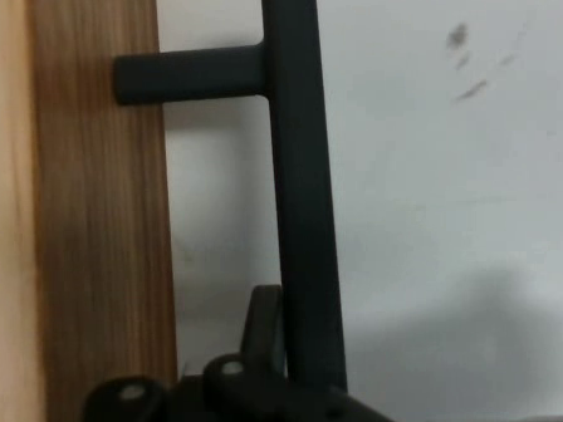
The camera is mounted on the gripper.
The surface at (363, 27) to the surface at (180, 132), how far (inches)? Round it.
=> Somewhere around 3 in.
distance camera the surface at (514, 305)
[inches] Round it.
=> Depth: 10 in.
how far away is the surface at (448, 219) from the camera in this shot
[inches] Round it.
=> I'd estimate 10 in.
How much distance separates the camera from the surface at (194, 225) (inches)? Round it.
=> I'd say 10 in.
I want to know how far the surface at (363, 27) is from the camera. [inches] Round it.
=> About 10 in from the camera.
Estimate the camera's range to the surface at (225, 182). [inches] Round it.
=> Looks like 10 in.
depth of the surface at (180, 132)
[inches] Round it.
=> 10 in from the camera.
